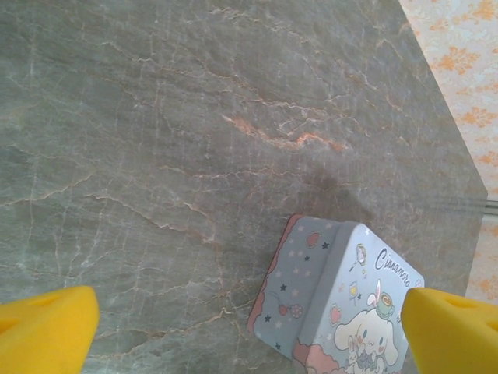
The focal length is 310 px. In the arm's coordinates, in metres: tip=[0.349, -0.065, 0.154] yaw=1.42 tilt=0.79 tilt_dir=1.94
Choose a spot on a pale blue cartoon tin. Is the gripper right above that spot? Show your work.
Pale blue cartoon tin: pixel (327, 307)
Spot straight below the gripper: (108, 228)
Error right in the picture ≈ 0.136 m
Error up in the picture ≈ -0.071 m
Picture right, in the arm's axes = (cos(yaw), sin(yaw)) = (cos(1.42), sin(1.42)) = (0.150, 0.989)
Picture up, in the arm's axes = (-sin(yaw), cos(yaw)) = (-0.989, 0.150)
Move = error right * picture right + error up * picture up = 0.136 * (0.150, 0.989) + (-0.071) * (-0.989, 0.150) = (0.091, 0.124) m
New position = tip + move = (0.349, -0.065) + (0.091, 0.124) = (0.440, 0.059) m
Length of the move = sqrt(0.091^2 + 0.124^2) = 0.154 m
Lined up (within 0.02 m)? 0.154 >= 0.02, so no
